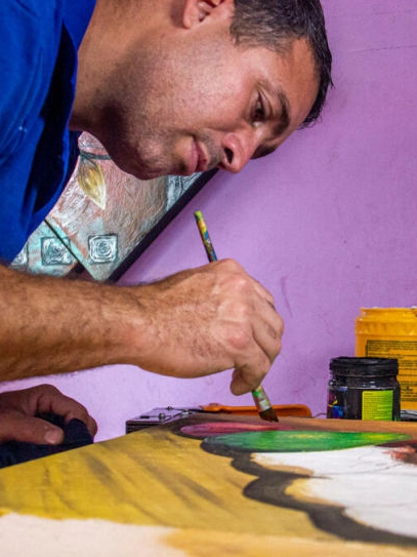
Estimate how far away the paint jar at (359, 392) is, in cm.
121.2
